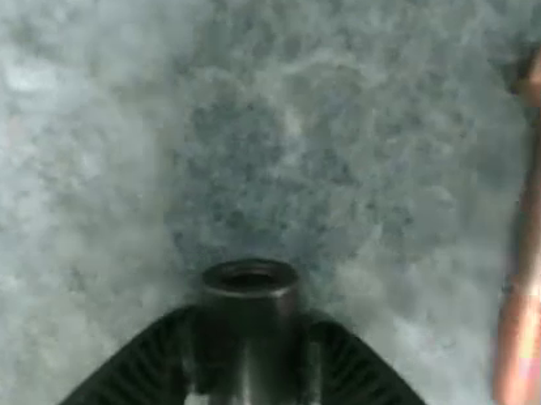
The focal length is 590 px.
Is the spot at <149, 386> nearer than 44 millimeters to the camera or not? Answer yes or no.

No

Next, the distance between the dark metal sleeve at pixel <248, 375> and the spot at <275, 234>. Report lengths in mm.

Around 26 millimeters

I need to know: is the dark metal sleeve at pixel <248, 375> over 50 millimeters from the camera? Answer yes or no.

Yes

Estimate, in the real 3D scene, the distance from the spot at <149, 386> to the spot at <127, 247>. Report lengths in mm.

Around 27 millimeters

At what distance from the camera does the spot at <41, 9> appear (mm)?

Around 99 millimeters

